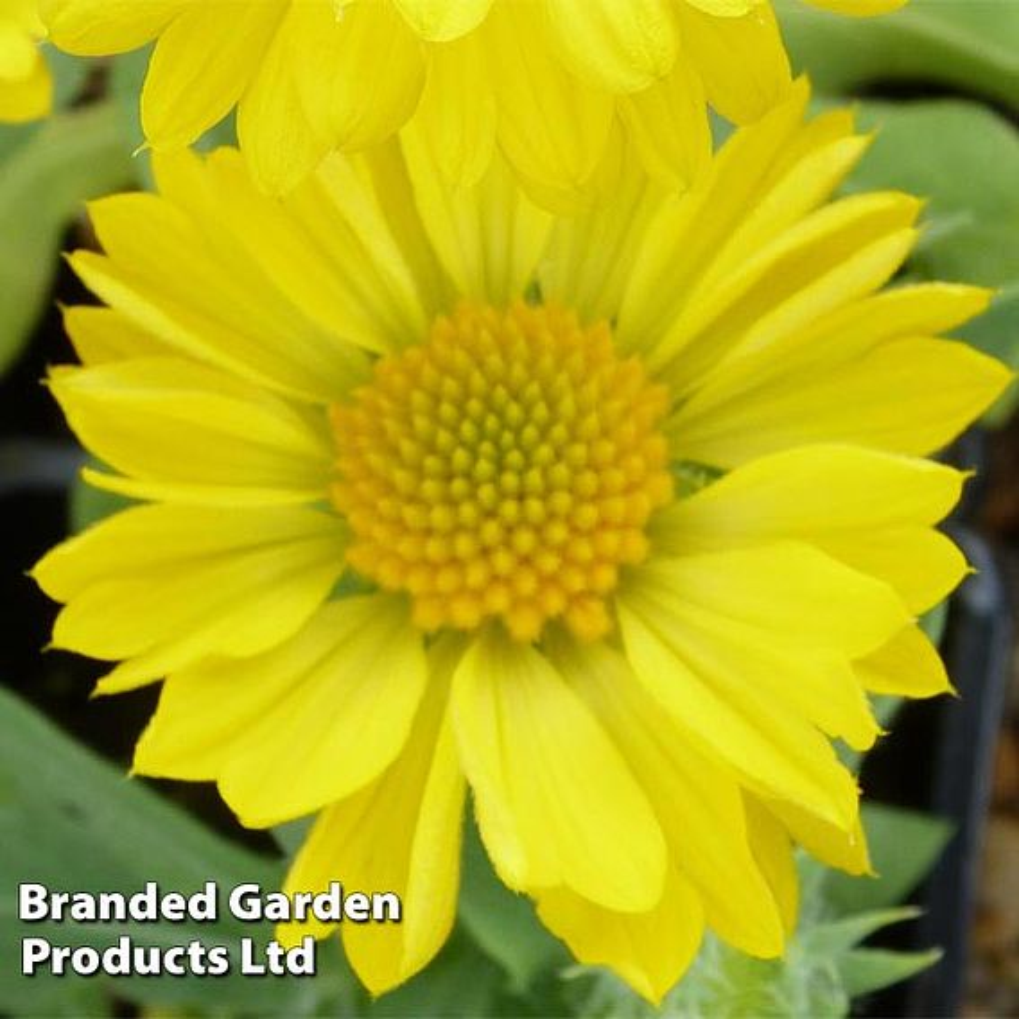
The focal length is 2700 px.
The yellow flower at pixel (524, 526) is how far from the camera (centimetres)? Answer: 23.4 cm
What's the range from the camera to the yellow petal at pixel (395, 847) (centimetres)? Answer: 21.3 cm
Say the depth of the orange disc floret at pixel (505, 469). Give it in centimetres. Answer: 23.6 cm
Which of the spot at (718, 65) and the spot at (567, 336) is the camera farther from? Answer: The spot at (567, 336)
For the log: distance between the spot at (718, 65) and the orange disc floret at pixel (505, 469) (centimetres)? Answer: 5.6 cm
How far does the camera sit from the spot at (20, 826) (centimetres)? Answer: 26.8 cm
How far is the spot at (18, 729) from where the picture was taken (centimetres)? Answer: 24.9 cm
